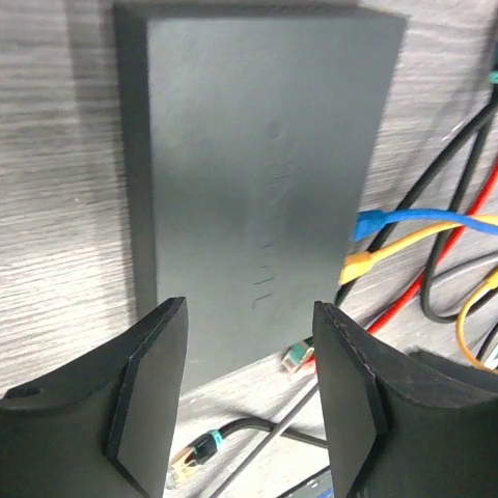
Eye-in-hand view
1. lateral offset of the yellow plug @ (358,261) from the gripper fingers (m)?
Around 0.060 m to the right.
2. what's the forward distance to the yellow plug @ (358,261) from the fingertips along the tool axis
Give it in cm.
7.4 cm forward.
